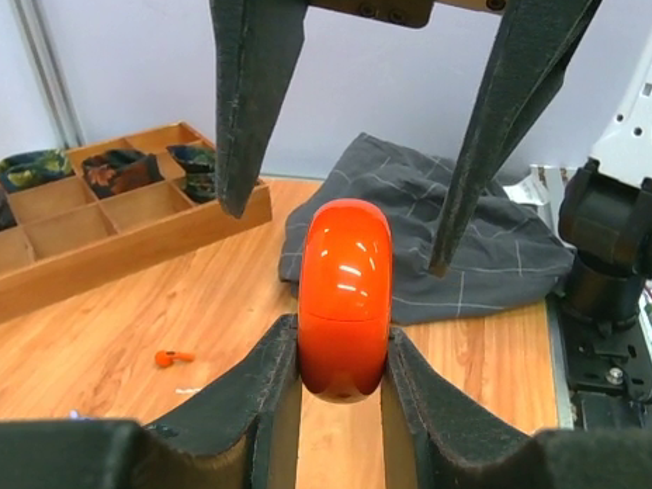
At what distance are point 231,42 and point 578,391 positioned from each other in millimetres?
417

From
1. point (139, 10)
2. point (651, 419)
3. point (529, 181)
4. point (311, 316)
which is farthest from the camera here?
point (139, 10)

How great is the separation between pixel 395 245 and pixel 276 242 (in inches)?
6.26

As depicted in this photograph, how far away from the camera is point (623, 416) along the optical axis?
0.412 metres

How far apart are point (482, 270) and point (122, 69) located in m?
0.624

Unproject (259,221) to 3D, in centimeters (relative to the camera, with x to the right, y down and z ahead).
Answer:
(-8.0, -2.7, 66.7)

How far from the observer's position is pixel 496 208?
572mm

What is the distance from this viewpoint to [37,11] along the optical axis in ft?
2.682

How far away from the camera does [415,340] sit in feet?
1.622

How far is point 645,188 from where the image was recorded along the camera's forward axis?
1.304ft

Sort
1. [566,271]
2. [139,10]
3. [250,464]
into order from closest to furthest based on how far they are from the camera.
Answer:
[250,464]
[566,271]
[139,10]

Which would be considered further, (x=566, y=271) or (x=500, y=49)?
(x=566, y=271)

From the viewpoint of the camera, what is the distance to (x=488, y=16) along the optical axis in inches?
26.47

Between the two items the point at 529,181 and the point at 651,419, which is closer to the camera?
the point at 651,419

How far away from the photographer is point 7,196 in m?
0.643

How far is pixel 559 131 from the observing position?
736mm

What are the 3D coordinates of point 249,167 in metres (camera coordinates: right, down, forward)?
(-0.021, -0.021, 0.152)

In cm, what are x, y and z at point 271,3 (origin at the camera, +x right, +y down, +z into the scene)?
(-1.3, -5.9, 13.7)

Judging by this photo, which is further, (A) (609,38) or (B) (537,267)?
(A) (609,38)

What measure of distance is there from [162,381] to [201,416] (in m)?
0.414

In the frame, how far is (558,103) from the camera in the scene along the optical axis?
2.352 feet

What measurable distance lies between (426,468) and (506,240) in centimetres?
52.6

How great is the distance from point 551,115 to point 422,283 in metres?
0.357
